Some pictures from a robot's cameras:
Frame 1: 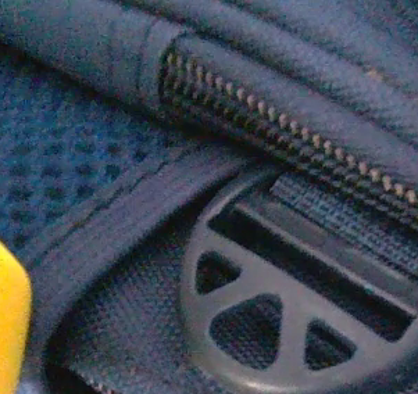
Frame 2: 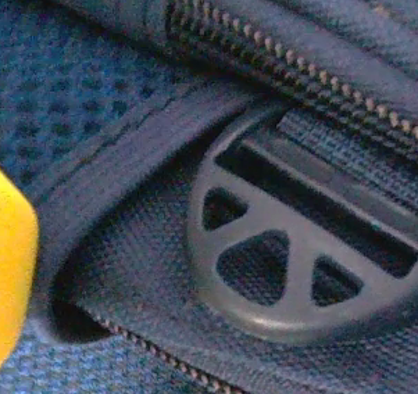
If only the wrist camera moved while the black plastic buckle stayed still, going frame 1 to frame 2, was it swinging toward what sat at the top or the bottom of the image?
the bottom
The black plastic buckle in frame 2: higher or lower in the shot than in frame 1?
higher
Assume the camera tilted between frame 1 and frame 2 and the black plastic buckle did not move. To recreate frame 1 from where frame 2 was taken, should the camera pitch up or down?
up
